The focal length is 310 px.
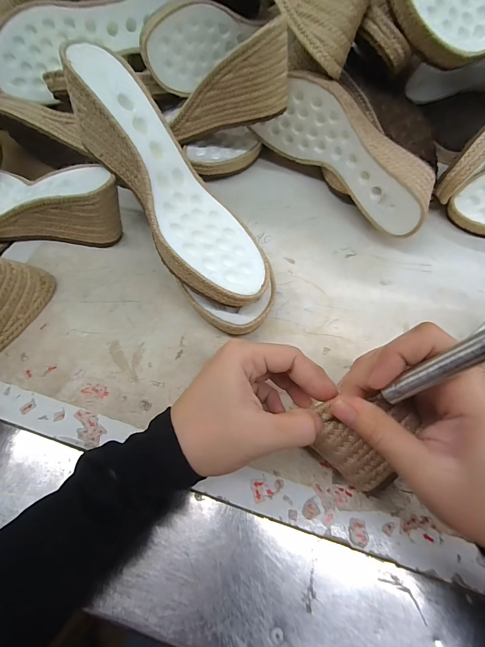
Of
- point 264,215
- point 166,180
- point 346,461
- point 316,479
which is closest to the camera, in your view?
point 346,461

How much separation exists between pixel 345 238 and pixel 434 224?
4.29 inches

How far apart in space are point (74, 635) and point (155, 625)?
0.833 m

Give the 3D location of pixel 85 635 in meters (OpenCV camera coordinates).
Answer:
(-0.377, 0.749, 0.755)

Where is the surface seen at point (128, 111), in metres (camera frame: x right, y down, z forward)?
(-0.091, -0.169, 0.251)

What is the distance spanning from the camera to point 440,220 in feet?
1.188

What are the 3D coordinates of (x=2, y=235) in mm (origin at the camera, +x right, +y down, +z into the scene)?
(-253, -93, 332)

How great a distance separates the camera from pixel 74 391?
259mm

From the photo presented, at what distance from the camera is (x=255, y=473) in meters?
0.232

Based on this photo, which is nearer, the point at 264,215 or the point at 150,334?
the point at 150,334

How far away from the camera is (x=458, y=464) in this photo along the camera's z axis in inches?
5.86

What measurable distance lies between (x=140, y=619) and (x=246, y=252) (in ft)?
0.905

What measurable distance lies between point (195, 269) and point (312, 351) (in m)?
0.126

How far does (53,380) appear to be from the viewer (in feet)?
0.864

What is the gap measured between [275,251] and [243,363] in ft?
0.588

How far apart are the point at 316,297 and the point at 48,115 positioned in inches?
13.90

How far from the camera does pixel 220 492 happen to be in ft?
0.742

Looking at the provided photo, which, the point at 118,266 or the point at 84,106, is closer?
the point at 84,106

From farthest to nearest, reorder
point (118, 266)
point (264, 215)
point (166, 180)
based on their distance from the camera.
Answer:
point (264, 215), point (118, 266), point (166, 180)

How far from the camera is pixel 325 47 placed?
0.286 meters

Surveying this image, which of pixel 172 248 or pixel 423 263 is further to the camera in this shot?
pixel 423 263

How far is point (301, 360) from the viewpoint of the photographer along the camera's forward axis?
0.205 metres

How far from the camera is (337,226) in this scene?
0.350 m
